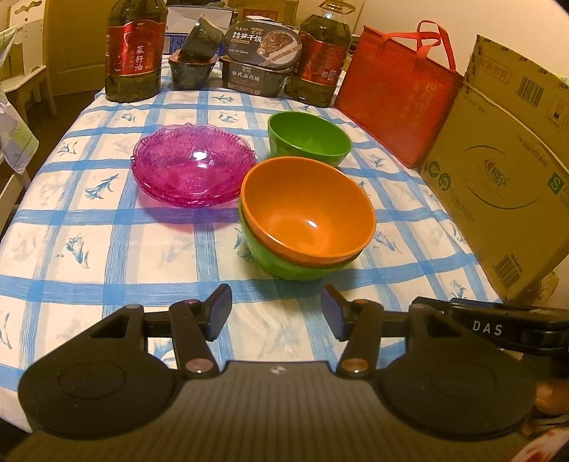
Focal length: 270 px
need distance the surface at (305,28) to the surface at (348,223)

About 61 cm.

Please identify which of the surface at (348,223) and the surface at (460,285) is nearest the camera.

The surface at (348,223).

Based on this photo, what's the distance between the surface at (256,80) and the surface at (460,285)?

About 67 cm.

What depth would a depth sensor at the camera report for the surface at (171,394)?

About 5 cm.

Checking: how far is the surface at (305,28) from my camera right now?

About 59 cm.

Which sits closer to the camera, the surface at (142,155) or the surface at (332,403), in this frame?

The surface at (332,403).

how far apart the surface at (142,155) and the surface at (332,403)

About 39 cm.

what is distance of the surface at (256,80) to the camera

About 64 cm.

